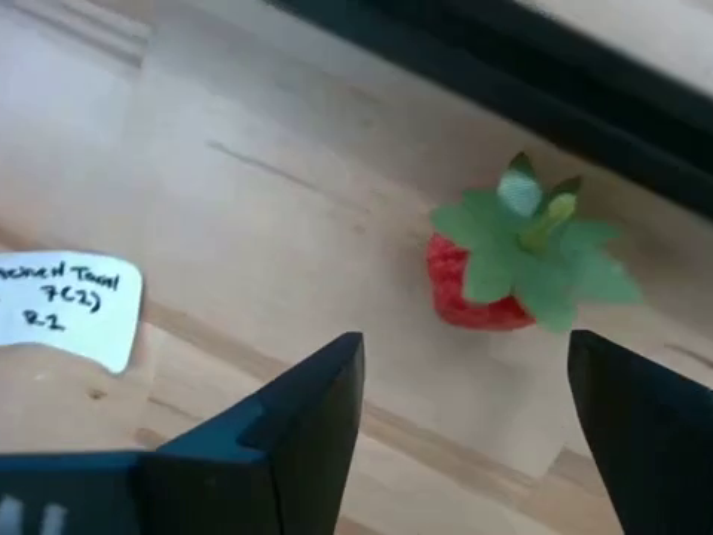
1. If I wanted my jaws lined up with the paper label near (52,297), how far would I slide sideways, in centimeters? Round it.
Measured left/right from the fingertips, the paper label near (52,297) sits 12 centimeters left.
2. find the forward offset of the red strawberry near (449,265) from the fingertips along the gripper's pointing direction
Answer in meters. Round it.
Along where the gripper points, the separation between its tips and the red strawberry near (449,265) is 0.01 meters.
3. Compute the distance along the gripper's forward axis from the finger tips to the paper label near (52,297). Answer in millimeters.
The approach depth from the fingertips to the paper label near (52,297) is about 34 millimeters.
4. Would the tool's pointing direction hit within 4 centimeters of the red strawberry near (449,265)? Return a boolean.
True
